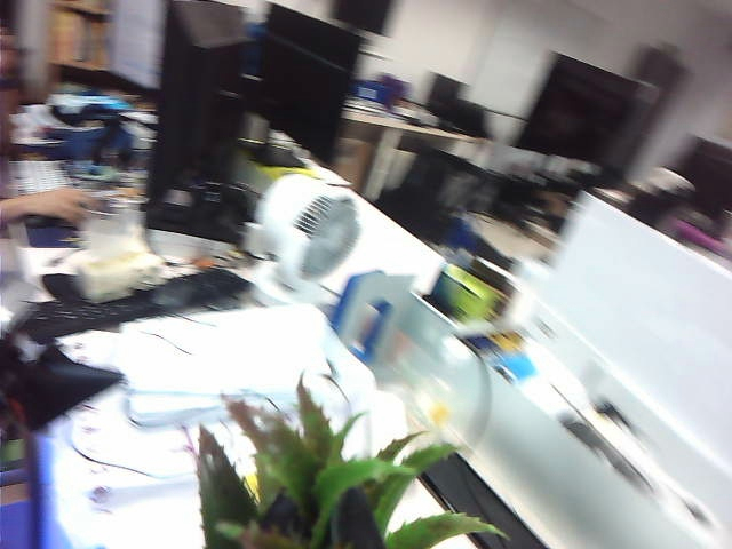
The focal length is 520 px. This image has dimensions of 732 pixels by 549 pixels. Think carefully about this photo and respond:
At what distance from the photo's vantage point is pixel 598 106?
466.4cm

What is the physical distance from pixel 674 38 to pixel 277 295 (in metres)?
5.444

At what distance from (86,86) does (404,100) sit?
2.607m

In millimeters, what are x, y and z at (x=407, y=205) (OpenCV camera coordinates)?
(162, -311, 2393)

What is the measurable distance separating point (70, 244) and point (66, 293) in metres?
0.240

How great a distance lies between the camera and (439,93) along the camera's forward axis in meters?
4.650

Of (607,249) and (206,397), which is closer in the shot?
(206,397)

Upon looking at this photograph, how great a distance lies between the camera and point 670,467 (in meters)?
0.825

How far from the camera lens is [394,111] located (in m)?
4.377

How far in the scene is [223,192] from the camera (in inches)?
53.53

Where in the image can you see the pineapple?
[326,486]

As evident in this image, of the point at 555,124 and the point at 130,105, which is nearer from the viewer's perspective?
the point at 130,105

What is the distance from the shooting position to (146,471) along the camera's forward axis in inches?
27.43

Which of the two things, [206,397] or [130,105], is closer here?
[206,397]

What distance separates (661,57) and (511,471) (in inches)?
214.61

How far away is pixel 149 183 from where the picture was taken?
1.019 m

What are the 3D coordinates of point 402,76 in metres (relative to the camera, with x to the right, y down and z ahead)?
(0.252, -1.682, 4.459)

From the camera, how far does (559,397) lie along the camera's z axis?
3.661ft
